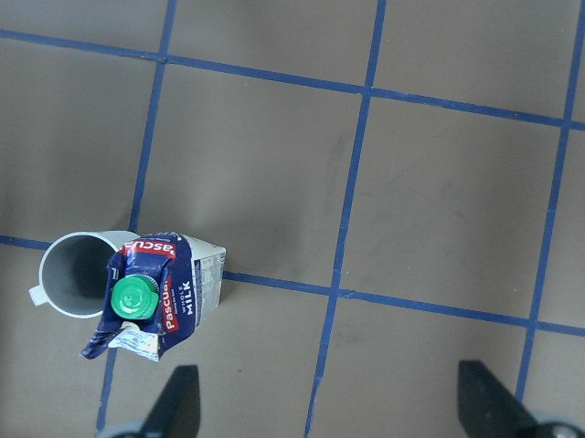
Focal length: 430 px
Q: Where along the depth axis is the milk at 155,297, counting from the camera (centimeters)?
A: 29.6
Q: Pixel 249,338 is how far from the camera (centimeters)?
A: 49.7
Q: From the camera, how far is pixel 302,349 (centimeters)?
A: 49.8
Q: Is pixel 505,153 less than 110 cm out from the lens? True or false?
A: True.
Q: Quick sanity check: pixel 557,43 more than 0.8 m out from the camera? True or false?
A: False.
